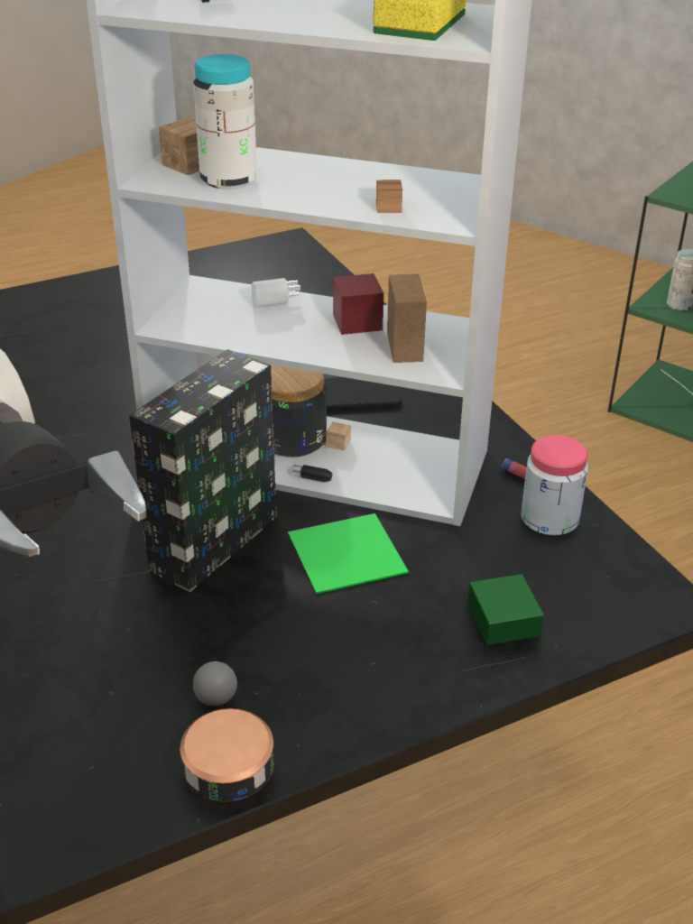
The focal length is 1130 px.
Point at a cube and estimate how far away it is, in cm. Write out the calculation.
Pixel: (357, 303)
Endpoints: (355, 275), (361, 332)
Span in the image = √((361 - 355)² + (332 - 275)²) = 57 px
True span ≈ 6.7 cm
Depth = focal length · true span / span in the image = 1130 · 6.7 / 57 = 132.8 cm
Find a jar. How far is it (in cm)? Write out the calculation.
Pixel: (554, 485)
Endpoints: (546, 534), (562, 435)
Span in the image = √((562 - 546)² + (534 - 435)²) = 100 px
True span ≈ 11.6 cm
Depth = focal length · true span / span in the image = 1130 · 11.6 / 100 = 131.1 cm
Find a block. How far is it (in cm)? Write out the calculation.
Pixel: (180, 145)
Endpoints: (177, 121), (180, 171)
Span in the image = √((180 - 177)² + (171 - 121)²) = 50 px
True span ≈ 5.5 cm
Depth = focal length · true span / span in the image = 1130 · 5.5 / 50 = 124.3 cm
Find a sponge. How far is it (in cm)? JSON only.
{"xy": [416, 17], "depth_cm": 104.0}
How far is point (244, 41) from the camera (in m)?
4.444
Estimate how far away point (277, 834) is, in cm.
201.4
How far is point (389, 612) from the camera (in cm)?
122.3
